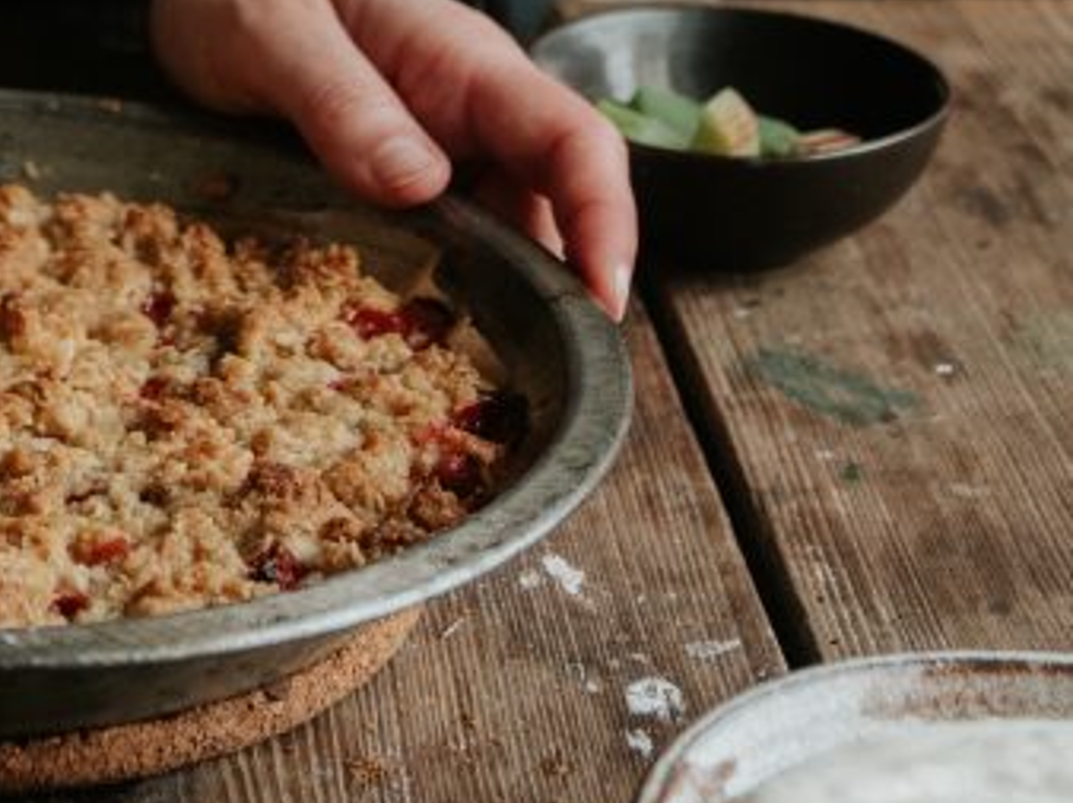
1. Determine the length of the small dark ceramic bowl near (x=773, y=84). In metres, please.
0.1m
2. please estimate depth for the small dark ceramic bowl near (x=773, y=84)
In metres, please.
1.3m
